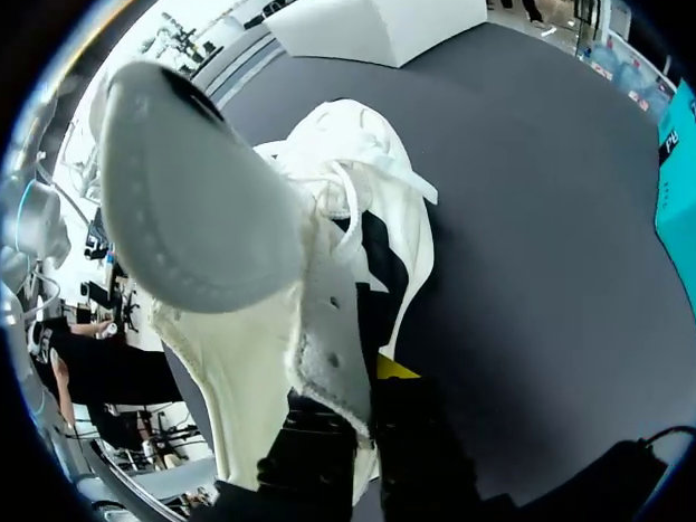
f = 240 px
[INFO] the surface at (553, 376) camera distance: 4.7 inches
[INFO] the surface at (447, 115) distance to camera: 8.4 inches
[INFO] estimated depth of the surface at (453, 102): 8.4 inches
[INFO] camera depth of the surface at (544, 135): 6.3 inches
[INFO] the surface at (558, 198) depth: 5.8 inches
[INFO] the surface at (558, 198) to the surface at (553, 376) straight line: 6.3 inches
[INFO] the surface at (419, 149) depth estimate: 8.6 inches
